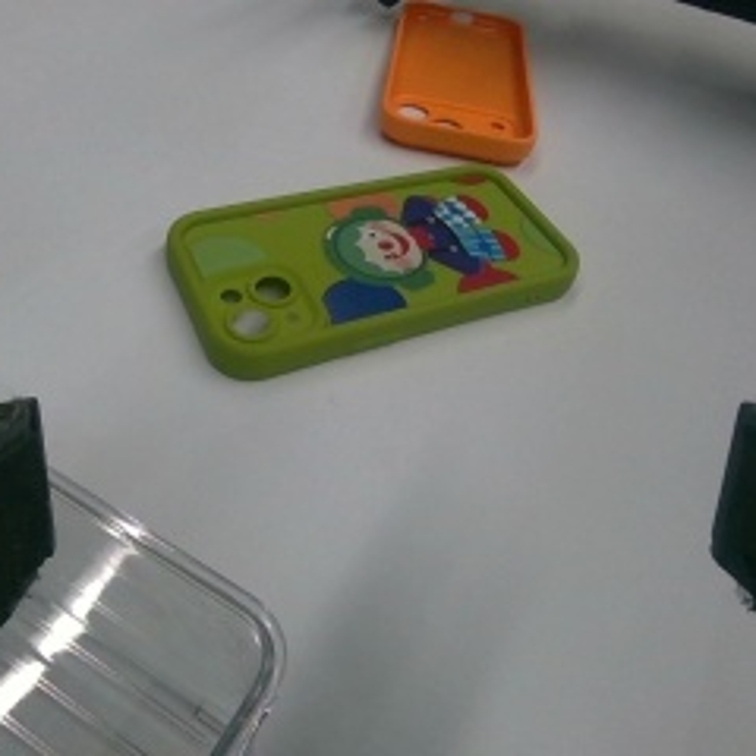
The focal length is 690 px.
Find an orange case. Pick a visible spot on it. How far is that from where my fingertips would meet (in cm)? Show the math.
Where the fingertips would meet: pixel (379, 423), depth ≈ 11.4 cm
Orange case: pixel (458, 102), depth ≈ 35.4 cm
Forward = object depth - fingertip depth = 35.4 - 11.4 = 24.0 cm
Right of the fingertips ≈ 6.1 cm
Down from the fingertips ≈ -15.1 cm
Straight-line distance = sqrt(forward^2 + right^2 + down^2) = sqrt(24.0^2 + 6.1^2 + (-15.1)^2) = 29.0 cm
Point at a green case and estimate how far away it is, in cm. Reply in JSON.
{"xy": [322, 275], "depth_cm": 24.5}
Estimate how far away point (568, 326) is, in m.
0.26
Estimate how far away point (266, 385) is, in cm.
22.5
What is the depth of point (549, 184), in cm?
32.1
